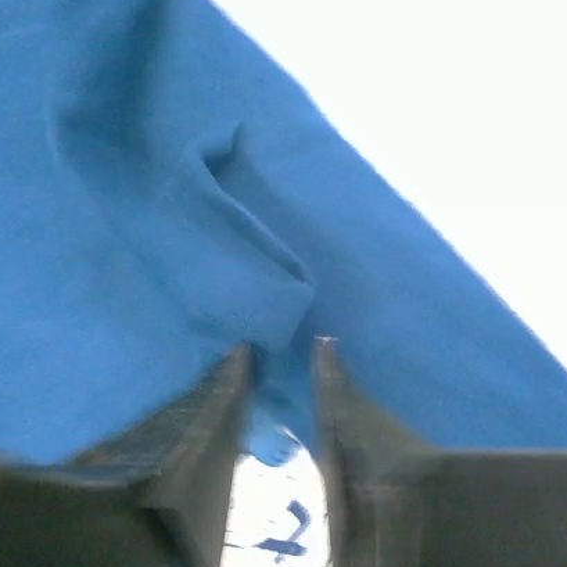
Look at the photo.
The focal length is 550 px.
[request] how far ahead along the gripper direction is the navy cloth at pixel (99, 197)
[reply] 2.4 inches
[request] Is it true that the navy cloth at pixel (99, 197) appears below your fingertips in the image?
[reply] no
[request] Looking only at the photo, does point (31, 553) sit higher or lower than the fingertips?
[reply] lower
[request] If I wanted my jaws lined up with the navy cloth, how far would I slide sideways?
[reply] left by 2.5 inches
